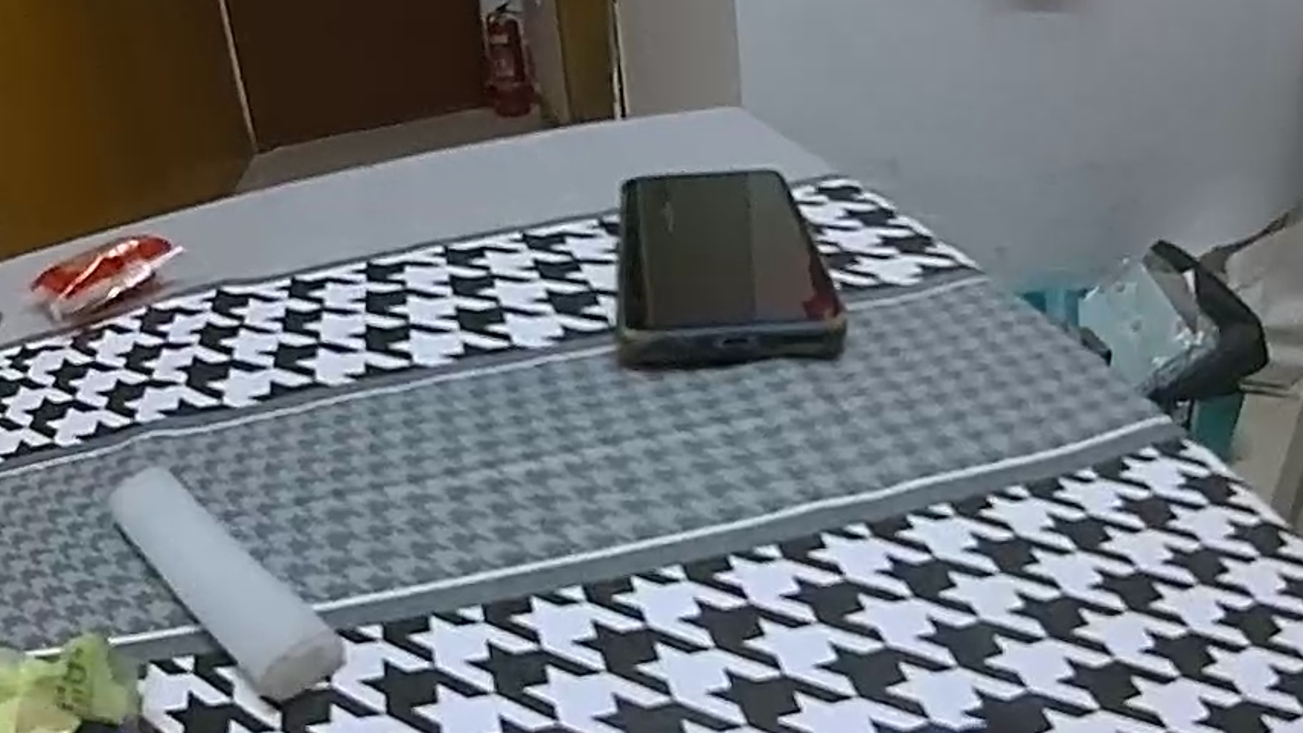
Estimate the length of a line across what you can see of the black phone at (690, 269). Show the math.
Physical span ≈ 7.7 cm
Endpoints: (618, 273), (824, 263)
Span in the image = √((824 - 618)² + (273 - 263)²) = 206 px
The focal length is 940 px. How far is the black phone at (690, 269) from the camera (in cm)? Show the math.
Depth = focal length × physical span / span in the image = 940 × 7.7 / 206 = 35.1 cm
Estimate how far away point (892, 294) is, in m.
0.329
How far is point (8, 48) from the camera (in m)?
1.519
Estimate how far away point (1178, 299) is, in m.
1.283
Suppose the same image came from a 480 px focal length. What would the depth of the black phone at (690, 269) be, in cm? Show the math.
Depth = focal length × physical span / span in the image = 480 × 7.7 / 206 = 17.9 cm
